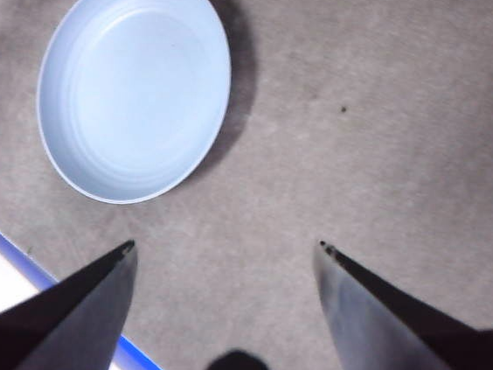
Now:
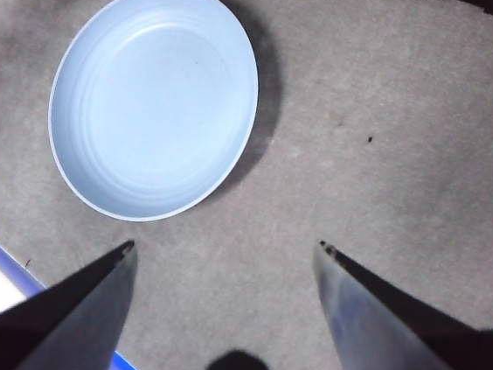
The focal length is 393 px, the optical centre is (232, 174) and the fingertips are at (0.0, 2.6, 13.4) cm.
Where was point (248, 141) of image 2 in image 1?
[226, 120]
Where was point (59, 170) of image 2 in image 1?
[50, 159]
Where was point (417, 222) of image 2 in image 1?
[393, 189]
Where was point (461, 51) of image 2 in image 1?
[430, 13]
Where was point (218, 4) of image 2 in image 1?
out of view
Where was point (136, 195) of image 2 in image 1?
[124, 179]
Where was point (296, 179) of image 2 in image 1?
[275, 154]
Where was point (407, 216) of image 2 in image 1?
[383, 183]
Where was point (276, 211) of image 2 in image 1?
[257, 186]
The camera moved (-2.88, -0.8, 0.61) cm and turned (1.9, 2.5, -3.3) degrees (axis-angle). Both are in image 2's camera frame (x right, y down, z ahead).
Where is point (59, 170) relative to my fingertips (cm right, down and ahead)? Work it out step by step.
In image 1: (50, 159)
Lens distortion: small
Without the rotation = (50, 159) rotated by (-1.9, -2.5, 3.3) degrees = (30, 161)
Shift in x = 30 − 59 = -29 px
Pixels from centre = 30 − 232 = -202 px
Depth = (focal length × move right − pixels from centre × move ahead) / shift = (393 × (-2.88) − (-202) × 0.61) / (-29) = (-1131.84 − (-123.22)) / (-29) = -1008.62 / (-29) = 34.8 cm
Right of the camera = (x − centre x) × depth / focal length = (59 − 232) × 34.8 / 393 = -15.3 cm
Down from the camera = (y − centre y) × depth / focal length = (170 − 174) × 34.8 / 393 = -0.4 cm
Offset = (right, down, depth) − fingertips = (-15.3, -0.4, 34.8) − (0.0, 2.6, 13.4) = (-15.3, -3.0, 21.4) cm
Would closing now pinch that exact spot? no
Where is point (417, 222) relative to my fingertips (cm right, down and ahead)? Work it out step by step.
In image 1: (393, 189)
Lens distortion: small
Without the rotation = (393, 189) rotated by (-1.9, -2.5, 3.3) degrees = (372, 210)
Shift in x = 372 − 417 = -45 px
Pixels from centre = 372 − 232 = 140 px
Depth = (focal length × move right − pixels from centre × move ahead) / shift = (393 × (-2.88) − 140 × 0.61) / (-45) = (-1131.84 − 85.4) / (-45) = -1217.24 / (-45) = 27.0 cm
Right of the camera = (x − centre x) × depth / focal length = (417 − 232) × 27.0 / 393 = 12.7 cm
Down from the camera = (y − centre y) × depth / focal length = (222 − 174) × 27.0 / 393 = 3.3 cm
Offset = (right, down, depth) − fingertips = (12.7, 3.3, 27.0) − (0.0, 2.6, 13.4) = (12.7, 0.7, 13.6) cm
Would closing now pinch that exact spot? no
